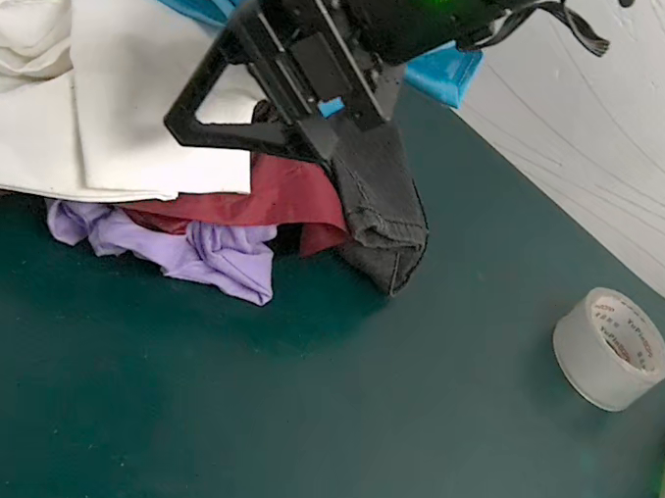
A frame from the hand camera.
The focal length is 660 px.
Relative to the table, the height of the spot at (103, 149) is 3 in.
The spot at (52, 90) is 3 in above the table.
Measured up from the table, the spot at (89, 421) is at 0 in.
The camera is 13 in above the table.
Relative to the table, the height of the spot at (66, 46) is 3 in.
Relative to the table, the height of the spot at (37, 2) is 4 in.
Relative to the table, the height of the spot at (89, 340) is 0 in.
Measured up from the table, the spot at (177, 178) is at 3 in.
